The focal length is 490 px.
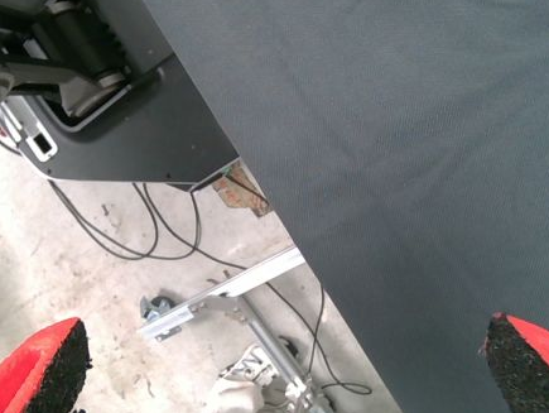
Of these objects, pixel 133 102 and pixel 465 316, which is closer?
pixel 465 316

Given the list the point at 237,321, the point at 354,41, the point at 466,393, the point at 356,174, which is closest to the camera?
the point at 354,41

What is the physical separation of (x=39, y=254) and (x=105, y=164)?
83.9 cm

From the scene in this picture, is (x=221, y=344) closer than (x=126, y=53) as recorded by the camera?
No

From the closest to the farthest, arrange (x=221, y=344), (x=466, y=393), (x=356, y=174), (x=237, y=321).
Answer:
(x=356, y=174), (x=466, y=393), (x=237, y=321), (x=221, y=344)

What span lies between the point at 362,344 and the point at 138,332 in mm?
1481

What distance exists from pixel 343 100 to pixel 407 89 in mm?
28

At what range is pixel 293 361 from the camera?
1.366 metres

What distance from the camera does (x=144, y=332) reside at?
4.584 feet

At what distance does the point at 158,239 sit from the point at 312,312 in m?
0.504

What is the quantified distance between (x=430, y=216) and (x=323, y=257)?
58mm

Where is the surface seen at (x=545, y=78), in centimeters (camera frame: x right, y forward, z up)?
(11.2, 20.8, 5.3)

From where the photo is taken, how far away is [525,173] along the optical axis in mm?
223

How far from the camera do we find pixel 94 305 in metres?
1.630

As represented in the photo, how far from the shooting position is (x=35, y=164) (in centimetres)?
100.4

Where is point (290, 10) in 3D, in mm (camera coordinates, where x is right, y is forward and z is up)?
(7, 221, 88)

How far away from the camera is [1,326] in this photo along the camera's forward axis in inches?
71.20

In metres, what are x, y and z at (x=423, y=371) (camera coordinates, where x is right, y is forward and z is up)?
(0.081, 0.268, -0.090)

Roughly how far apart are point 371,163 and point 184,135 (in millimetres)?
731

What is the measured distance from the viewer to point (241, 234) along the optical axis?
4.490 ft

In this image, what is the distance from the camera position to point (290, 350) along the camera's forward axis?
4.751 ft

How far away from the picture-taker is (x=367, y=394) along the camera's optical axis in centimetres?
144.2
